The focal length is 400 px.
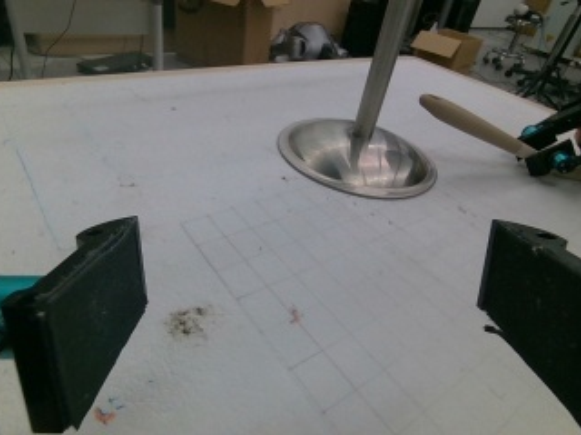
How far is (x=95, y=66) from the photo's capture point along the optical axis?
6.785 feet

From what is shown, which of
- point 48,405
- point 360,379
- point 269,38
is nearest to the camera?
point 48,405

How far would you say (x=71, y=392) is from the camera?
0.212ft

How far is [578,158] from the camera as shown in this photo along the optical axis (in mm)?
377

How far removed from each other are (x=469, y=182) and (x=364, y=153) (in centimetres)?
10.2

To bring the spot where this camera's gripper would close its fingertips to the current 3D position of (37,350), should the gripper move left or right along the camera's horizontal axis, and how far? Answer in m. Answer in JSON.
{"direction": "left", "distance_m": 0.044}

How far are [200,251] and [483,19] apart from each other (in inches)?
164.03

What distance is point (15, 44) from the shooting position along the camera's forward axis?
5.205 ft

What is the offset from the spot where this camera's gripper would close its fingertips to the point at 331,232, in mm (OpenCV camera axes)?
(23, 3, 160)

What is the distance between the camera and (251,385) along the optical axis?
0.576 feet

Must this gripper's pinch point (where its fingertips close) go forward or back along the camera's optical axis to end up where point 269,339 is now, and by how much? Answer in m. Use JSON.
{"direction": "forward", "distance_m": 0.082}

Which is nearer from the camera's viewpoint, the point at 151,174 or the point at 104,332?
the point at 104,332

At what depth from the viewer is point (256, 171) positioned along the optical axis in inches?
12.75

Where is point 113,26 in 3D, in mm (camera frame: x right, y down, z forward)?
(-817, -884, 1771)

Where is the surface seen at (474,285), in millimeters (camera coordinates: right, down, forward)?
(117, 44, 256)

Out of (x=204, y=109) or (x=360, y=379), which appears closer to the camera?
(x=360, y=379)

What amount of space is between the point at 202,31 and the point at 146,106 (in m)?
2.067

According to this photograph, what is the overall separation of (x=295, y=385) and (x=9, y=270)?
159 mm

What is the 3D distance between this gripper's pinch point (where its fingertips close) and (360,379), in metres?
0.105

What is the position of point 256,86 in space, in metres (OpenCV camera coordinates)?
(-0.042, -0.163, 0.488)

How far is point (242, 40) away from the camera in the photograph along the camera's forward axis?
2.116 m

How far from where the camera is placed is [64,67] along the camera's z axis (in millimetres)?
2069

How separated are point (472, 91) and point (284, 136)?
405 mm

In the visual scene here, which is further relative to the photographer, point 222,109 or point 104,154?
point 222,109

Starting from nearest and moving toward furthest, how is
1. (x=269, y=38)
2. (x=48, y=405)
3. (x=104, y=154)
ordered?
(x=48, y=405), (x=104, y=154), (x=269, y=38)

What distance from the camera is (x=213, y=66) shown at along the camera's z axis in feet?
7.487

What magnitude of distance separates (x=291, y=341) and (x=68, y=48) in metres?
2.504
